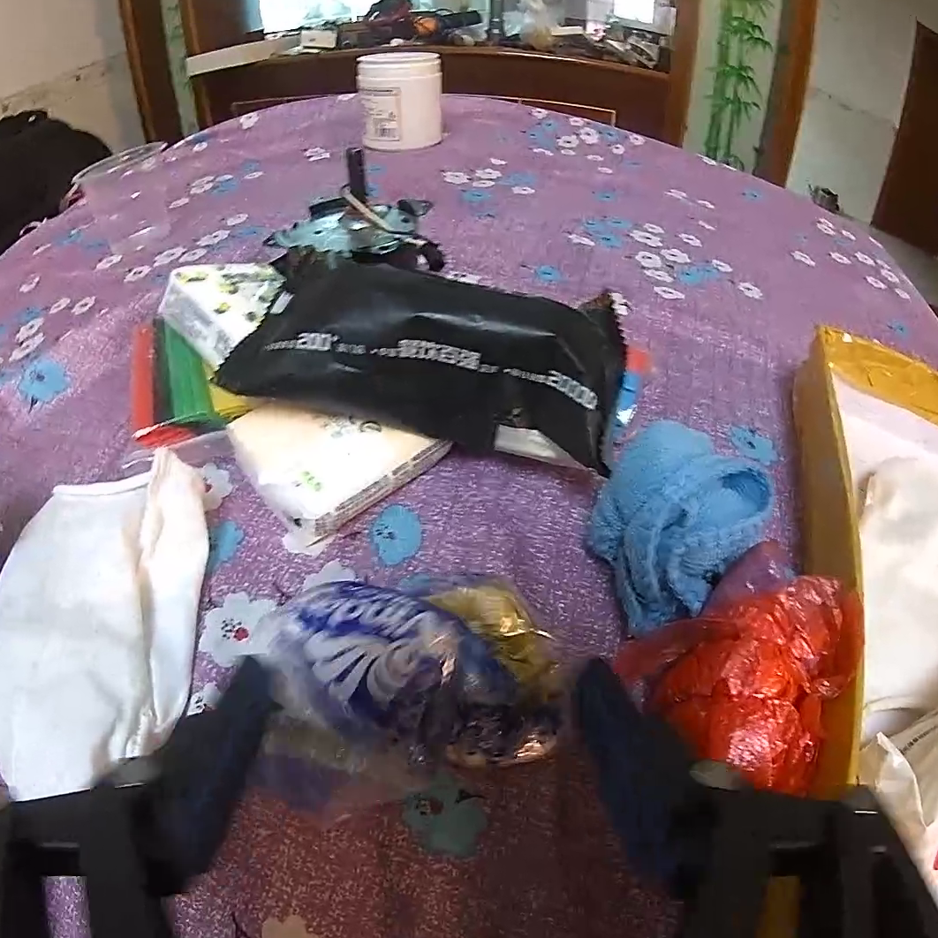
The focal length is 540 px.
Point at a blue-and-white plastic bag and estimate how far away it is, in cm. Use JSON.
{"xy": [404, 661], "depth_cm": 11.1}
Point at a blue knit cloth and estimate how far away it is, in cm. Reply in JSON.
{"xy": [677, 520], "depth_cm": 12.6}
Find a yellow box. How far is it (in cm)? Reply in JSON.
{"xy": [828, 511], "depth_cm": 14.1}
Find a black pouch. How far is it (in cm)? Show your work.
Location: (430, 352)
Edges: (410, 431), (439, 276)
Span in the image = sqrt((439 - 410)**2 + (431 - 276)**2) = 158 px
True span ~ 5.0 cm
Distance from the camera = focal length * true span / span in the image = 540 * 5.0 / 158 = 17.1 cm
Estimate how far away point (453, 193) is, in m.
0.37
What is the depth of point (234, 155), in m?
0.48
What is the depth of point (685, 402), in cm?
21.3
